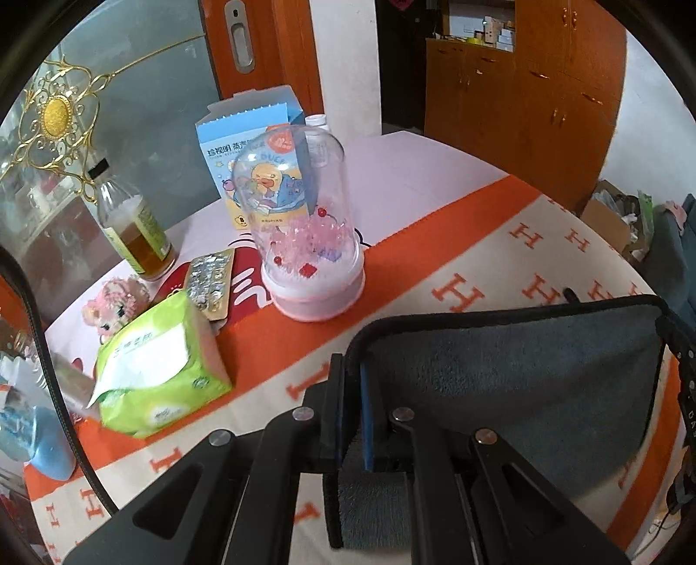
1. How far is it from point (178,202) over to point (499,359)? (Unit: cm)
About 58.9 centimetres
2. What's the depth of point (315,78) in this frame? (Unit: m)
About 0.393 metres
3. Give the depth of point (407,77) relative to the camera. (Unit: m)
About 1.925 metres
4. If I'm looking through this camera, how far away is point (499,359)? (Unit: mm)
About 170 millimetres
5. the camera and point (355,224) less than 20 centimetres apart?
No
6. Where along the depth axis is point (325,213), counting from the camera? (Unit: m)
About 0.203 metres
